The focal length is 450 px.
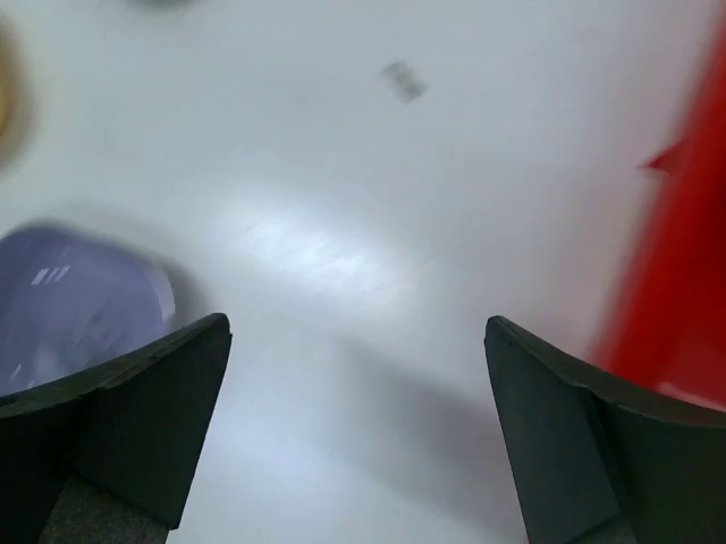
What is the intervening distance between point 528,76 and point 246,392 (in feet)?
0.890

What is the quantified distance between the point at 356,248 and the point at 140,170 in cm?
16.8

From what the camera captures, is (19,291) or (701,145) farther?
(19,291)

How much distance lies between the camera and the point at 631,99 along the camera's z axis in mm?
271

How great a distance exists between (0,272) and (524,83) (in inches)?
14.52

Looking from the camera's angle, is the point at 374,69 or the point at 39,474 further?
the point at 374,69

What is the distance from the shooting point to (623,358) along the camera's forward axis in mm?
254

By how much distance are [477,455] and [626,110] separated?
0.228m

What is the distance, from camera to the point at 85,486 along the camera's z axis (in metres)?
0.076

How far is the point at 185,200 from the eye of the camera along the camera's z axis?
307 millimetres

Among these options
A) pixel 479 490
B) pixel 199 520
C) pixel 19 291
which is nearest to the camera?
pixel 479 490

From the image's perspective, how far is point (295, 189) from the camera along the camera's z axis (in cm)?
29.6

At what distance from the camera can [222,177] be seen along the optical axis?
0.305 metres

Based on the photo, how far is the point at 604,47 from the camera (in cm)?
27.7

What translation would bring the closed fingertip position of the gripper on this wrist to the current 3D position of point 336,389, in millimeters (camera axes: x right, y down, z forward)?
(-17, 56, 129)

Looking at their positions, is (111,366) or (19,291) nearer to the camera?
(111,366)

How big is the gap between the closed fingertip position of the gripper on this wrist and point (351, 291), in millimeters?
135

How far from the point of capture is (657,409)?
0.237 feet

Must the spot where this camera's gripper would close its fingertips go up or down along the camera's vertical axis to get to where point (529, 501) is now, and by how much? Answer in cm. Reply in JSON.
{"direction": "down", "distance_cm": 3.8}

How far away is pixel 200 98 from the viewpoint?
0.315m

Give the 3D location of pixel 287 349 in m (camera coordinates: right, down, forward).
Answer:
(-0.055, 0.052, 0.285)

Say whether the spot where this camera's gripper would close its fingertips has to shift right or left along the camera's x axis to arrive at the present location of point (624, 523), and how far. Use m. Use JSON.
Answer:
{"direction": "right", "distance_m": 0.046}

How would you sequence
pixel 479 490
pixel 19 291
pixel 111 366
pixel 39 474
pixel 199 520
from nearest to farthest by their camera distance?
1. pixel 39 474
2. pixel 111 366
3. pixel 479 490
4. pixel 199 520
5. pixel 19 291

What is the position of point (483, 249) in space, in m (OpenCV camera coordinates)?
(0.068, -0.012, 0.274)

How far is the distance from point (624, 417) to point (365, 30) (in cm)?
30.2

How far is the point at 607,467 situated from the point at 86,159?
0.370 m

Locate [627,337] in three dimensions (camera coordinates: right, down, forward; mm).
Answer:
(148, 40, 256)
